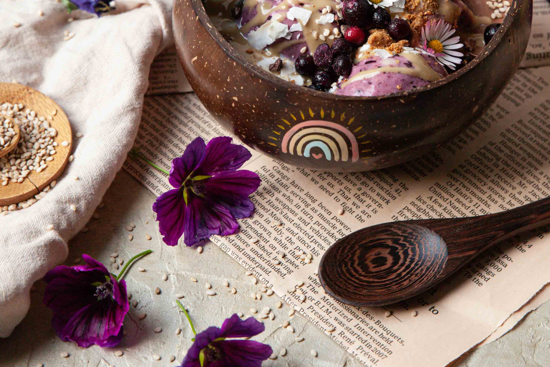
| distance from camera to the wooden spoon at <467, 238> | 0.45 m. |
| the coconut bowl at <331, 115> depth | 0.42 m. |
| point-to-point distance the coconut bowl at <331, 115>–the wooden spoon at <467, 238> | 0.07 m. |
